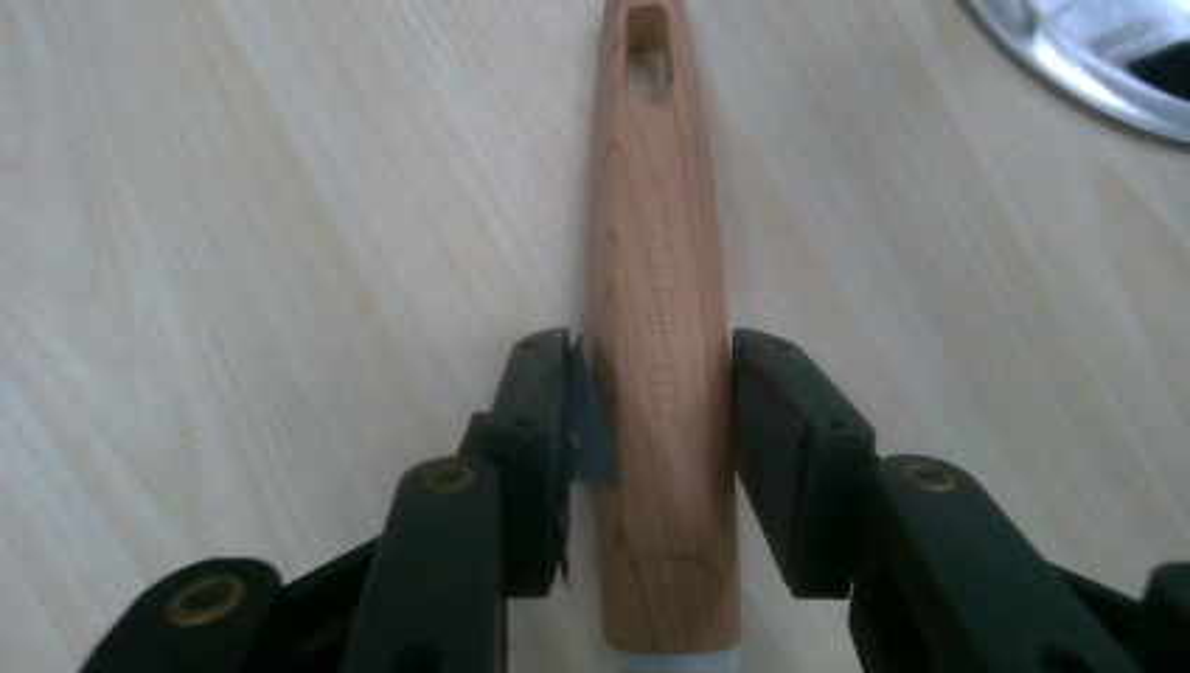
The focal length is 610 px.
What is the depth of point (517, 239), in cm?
12.0
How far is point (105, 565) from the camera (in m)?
0.108
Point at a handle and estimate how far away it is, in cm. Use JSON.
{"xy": [658, 329], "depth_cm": 8.6}
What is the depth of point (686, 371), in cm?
8.4
